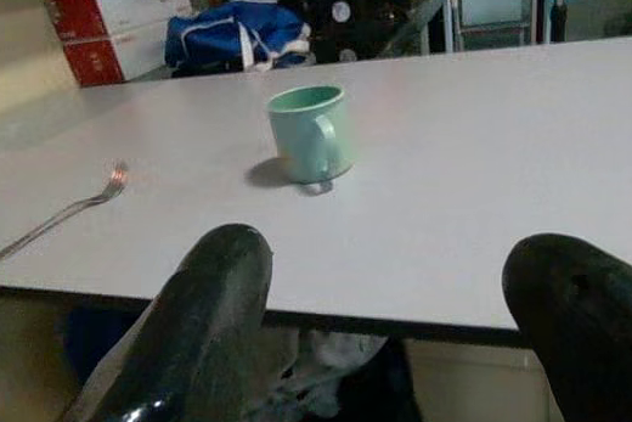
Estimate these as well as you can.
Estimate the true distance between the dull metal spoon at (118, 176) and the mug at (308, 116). About 0.242 m
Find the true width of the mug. About 0.068 m
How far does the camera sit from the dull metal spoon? About 0.540 m
